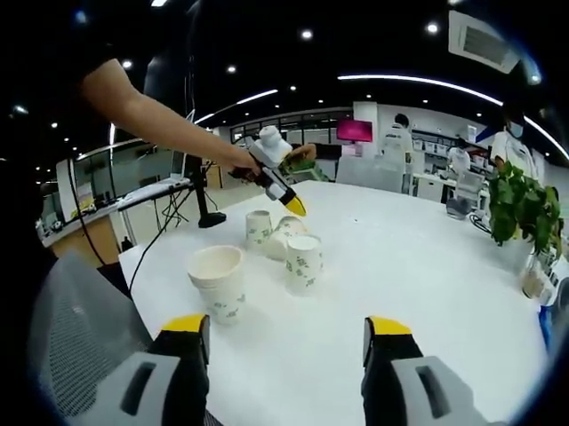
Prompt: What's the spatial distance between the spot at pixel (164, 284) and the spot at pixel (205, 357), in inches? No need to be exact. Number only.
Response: 12

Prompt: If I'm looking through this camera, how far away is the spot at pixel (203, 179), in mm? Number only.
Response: 712

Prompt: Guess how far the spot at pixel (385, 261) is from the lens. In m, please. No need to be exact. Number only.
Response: 0.36

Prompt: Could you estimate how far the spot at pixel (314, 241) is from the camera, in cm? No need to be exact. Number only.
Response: 29

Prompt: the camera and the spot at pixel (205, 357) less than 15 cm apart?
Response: yes

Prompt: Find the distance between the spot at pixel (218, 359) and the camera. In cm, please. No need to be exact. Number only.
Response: 18

